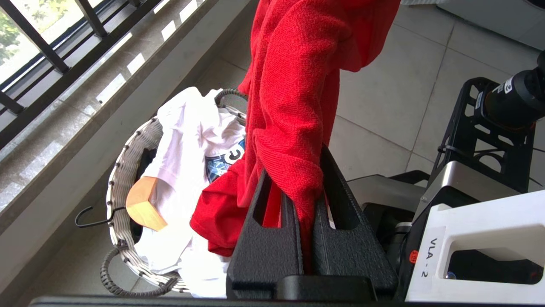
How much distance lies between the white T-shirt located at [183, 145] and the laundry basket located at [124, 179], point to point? 5.6 inches.
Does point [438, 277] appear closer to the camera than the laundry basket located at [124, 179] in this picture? Yes.
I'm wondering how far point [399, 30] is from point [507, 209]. 48.0 inches.
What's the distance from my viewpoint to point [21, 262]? 27.0 inches.
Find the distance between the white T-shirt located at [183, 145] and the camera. 23.4 inches.
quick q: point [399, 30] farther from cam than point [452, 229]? Yes.
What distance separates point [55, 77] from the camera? 24.9 inches.
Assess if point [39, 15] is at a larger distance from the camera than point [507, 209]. Yes.
